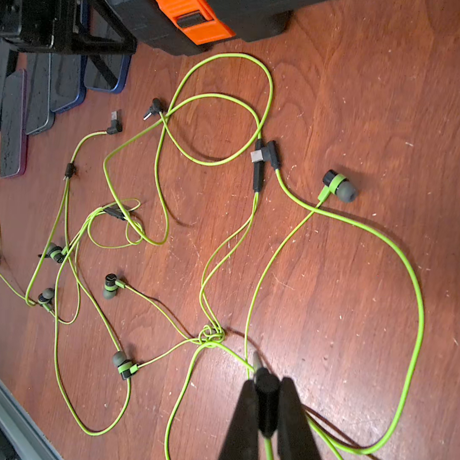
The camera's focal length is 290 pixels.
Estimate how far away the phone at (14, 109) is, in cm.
40.0
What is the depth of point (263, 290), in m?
0.203
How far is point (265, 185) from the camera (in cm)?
20.7
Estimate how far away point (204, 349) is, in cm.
22.4
